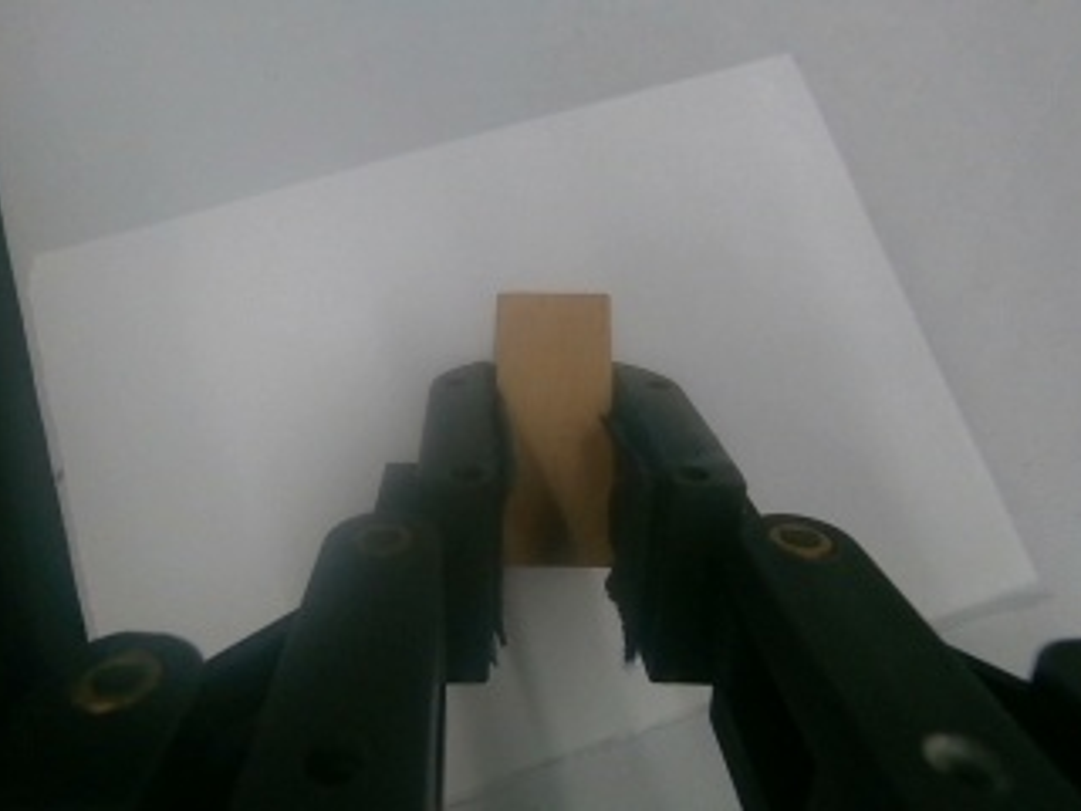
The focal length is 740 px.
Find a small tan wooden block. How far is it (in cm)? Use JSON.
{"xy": [552, 329], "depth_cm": 9.3}
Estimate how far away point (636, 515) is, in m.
0.08
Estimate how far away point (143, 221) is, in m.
0.13
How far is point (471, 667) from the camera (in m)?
0.08
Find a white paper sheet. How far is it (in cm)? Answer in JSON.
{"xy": [248, 329], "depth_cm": 12.6}
